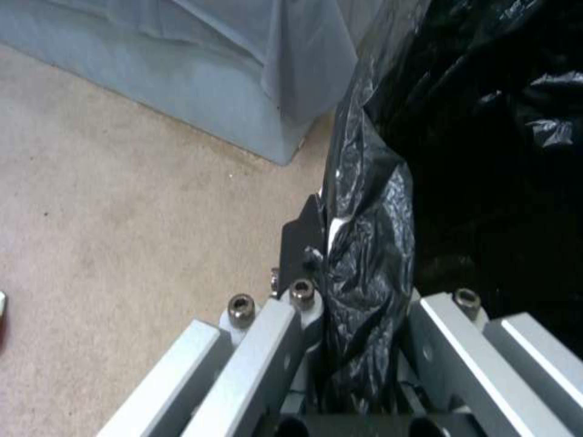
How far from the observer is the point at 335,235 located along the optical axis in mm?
109

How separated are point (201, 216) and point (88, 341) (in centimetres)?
22.9

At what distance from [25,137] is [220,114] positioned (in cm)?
52.2

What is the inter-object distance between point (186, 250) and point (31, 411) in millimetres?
266

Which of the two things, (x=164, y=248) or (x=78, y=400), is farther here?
(x=164, y=248)

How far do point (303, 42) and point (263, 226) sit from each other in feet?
0.780

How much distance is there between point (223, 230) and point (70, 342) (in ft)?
0.883

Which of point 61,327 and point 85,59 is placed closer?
point 61,327

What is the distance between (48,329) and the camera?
18.71 inches

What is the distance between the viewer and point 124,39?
23.64 inches

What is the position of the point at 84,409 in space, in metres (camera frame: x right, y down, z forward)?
(-0.288, 0.196, 0.413)

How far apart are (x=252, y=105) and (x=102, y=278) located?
345 millimetres

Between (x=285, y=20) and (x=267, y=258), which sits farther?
(x=267, y=258)

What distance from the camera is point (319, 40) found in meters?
0.413

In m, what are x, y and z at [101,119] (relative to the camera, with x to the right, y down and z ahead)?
(-0.465, -0.192, 0.726)

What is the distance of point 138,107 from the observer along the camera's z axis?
0.732m

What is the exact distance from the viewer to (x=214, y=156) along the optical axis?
0.629 metres

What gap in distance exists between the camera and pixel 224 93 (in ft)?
1.799

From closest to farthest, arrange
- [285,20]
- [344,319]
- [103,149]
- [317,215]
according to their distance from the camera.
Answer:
[344,319]
[317,215]
[285,20]
[103,149]

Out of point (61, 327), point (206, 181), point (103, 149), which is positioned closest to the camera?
point (61, 327)

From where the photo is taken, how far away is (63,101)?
77.8cm

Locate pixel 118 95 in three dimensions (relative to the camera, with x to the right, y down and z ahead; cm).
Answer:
(-44.3, -24.7, 76.3)

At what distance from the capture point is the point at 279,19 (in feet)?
1.259
